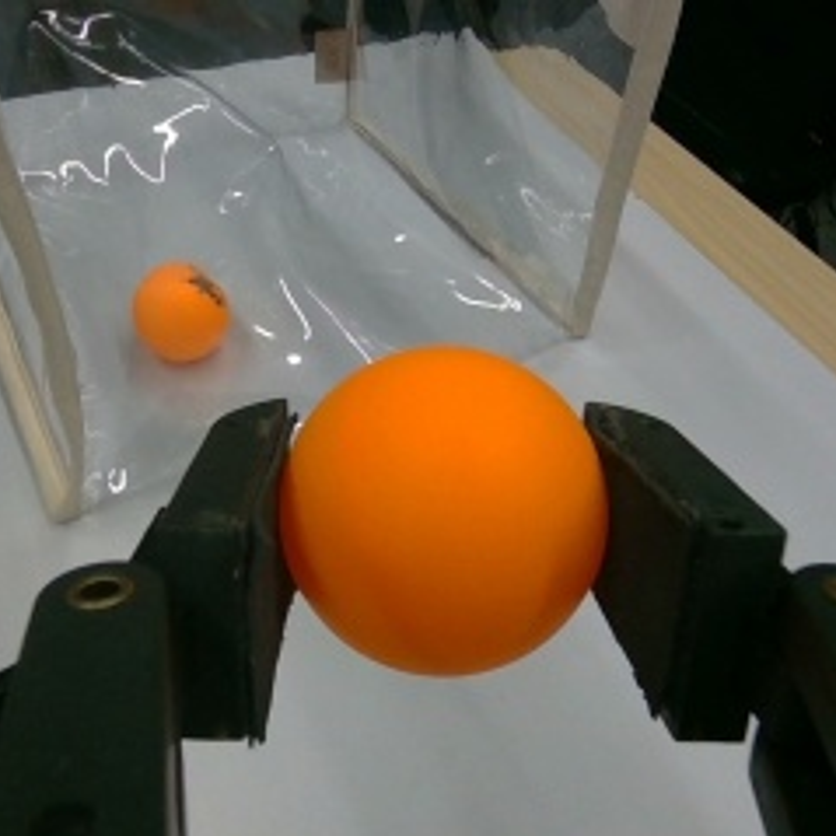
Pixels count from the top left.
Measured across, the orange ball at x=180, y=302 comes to 0.039 m.
